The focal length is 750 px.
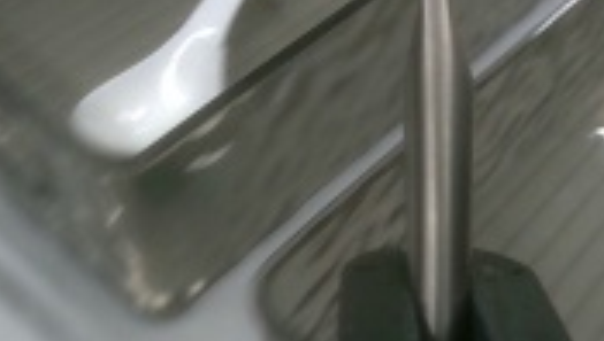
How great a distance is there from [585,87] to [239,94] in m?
0.161

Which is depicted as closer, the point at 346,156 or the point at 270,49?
the point at 346,156

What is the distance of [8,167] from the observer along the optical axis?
22.2 centimetres

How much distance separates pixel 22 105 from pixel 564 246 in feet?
0.564

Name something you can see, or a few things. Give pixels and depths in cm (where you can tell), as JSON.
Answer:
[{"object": "white spoon", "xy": [167, 60], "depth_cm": 26.9}, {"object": "thin metal stick", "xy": [436, 87]}]

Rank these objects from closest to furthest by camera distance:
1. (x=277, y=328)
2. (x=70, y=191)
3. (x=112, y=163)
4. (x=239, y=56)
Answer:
(x=277, y=328) → (x=112, y=163) → (x=70, y=191) → (x=239, y=56)

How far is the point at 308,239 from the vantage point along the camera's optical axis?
0.156m

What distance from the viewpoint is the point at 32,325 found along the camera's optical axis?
22.2cm

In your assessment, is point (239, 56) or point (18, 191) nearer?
point (18, 191)

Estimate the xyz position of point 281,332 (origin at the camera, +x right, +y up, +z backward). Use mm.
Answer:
(-4, -31, -141)

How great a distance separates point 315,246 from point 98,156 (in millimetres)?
50

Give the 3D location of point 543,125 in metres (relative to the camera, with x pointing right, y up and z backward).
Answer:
(0.087, 0.016, -0.266)

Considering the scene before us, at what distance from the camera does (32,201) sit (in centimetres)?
22.6

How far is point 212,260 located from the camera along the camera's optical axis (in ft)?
0.723

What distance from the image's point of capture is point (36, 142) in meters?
0.181

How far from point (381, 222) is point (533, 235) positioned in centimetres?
9.5

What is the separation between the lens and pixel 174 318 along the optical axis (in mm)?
224

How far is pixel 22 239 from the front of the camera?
0.786ft
